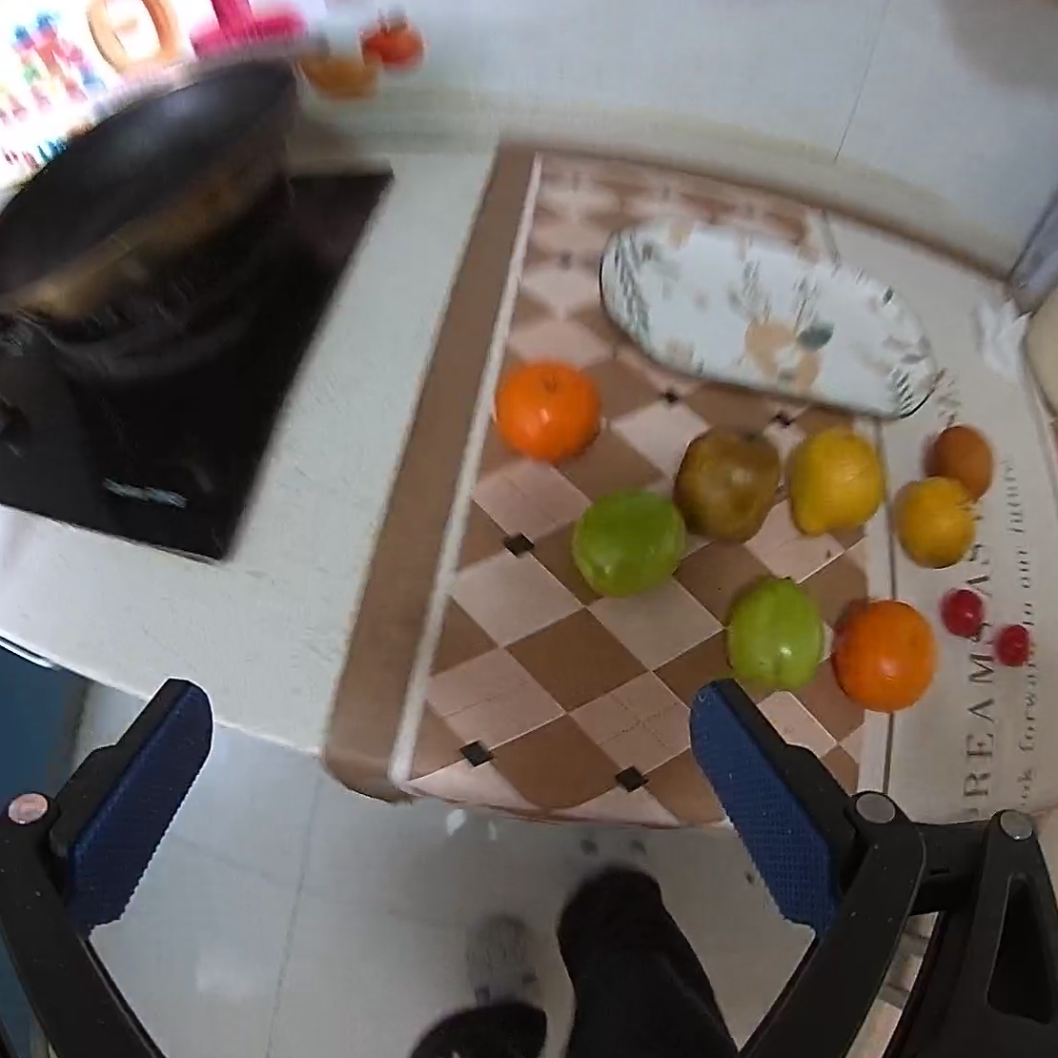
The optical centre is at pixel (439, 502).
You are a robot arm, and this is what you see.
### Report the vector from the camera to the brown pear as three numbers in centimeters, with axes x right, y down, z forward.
(14.8, -2.1, 28.0)

